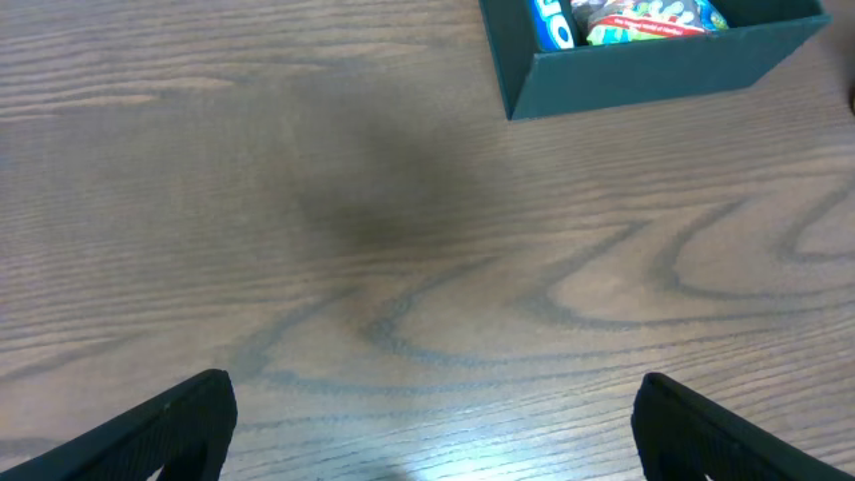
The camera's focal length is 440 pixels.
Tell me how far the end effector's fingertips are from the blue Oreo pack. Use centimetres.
29.4 centimeters
